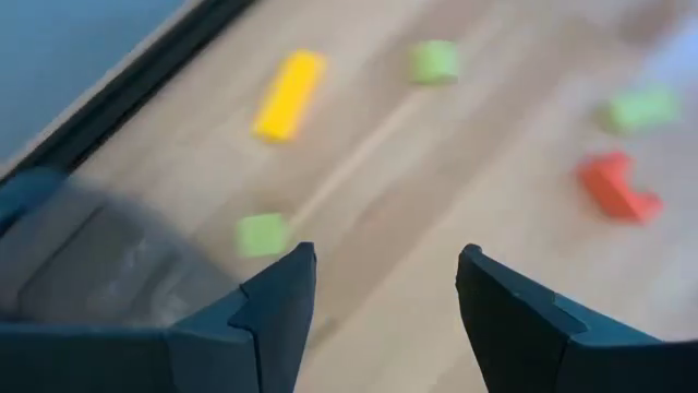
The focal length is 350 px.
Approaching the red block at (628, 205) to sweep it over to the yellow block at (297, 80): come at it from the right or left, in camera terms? right
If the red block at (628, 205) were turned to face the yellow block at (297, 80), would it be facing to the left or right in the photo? left
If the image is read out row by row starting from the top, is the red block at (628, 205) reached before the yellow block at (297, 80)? no
